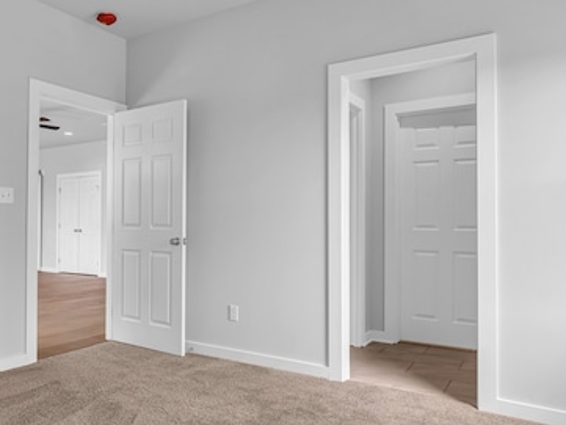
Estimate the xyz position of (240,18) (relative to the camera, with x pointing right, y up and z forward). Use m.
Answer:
(-0.34, 1.50, 3.99)

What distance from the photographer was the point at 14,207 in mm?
3476

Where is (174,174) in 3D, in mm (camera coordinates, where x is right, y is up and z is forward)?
(-873, 301, 4010)

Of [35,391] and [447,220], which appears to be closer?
[35,391]

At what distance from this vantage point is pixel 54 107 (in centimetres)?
648

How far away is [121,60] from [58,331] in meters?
2.62

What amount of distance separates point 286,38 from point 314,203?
1.23 metres

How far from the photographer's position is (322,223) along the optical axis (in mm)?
3592

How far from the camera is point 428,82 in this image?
4.63 meters

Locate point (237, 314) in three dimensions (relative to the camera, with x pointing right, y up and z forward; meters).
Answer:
(-0.36, -0.79, 3.91)

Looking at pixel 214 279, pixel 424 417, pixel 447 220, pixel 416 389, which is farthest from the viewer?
pixel 447 220

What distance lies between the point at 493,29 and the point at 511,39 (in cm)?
13

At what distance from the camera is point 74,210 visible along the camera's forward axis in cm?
987

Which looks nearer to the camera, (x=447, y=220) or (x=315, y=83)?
(x=315, y=83)

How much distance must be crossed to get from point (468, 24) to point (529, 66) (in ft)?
1.43

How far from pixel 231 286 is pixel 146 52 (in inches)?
87.3

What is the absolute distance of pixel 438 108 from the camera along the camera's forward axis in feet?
14.8

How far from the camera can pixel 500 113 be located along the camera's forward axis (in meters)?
3.03

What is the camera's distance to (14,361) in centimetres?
344

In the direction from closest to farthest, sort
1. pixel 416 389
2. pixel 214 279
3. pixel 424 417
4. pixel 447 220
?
pixel 424 417, pixel 416 389, pixel 214 279, pixel 447 220

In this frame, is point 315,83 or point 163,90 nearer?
point 315,83

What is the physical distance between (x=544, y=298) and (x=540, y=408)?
1.93ft

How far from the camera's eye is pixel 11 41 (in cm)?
351
